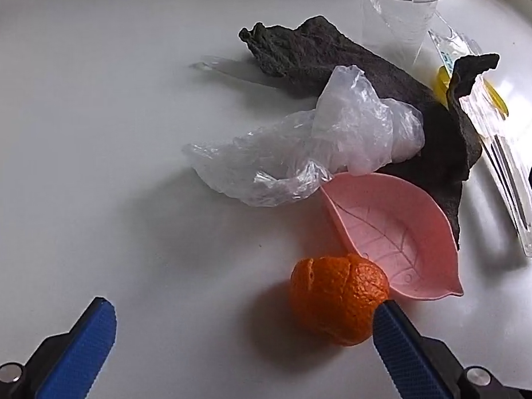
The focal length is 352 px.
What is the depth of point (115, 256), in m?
0.172
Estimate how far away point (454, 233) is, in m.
0.189
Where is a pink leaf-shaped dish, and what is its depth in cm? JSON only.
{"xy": [394, 241], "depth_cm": 18.9}
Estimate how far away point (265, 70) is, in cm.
22.3
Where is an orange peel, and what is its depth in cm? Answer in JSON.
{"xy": [337, 307], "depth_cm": 13.6}
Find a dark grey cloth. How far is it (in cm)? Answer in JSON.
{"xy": [381, 78], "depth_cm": 23.2}
